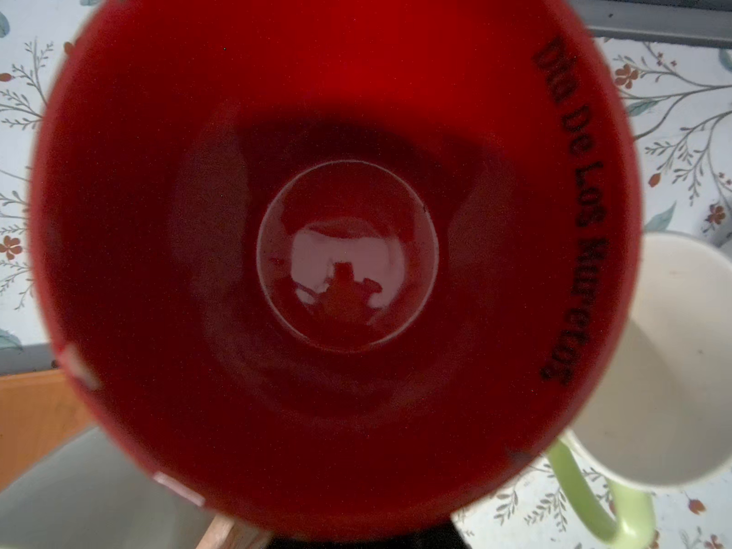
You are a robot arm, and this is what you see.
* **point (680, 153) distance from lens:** 21.3 cm
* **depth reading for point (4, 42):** 19.9 cm
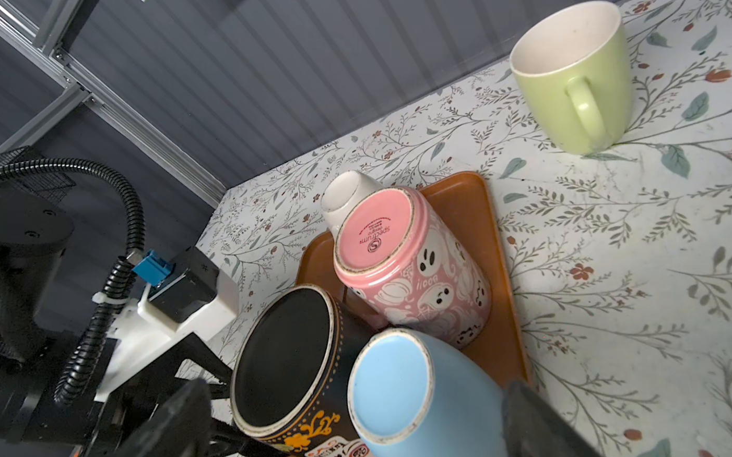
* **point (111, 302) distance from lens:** 20.5 cm
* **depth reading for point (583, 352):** 25.2 cm
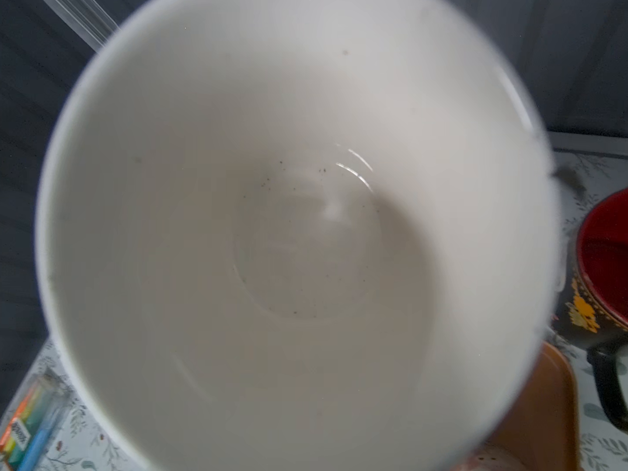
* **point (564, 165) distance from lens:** 32.4 cm
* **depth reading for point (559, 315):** 24.7 cm
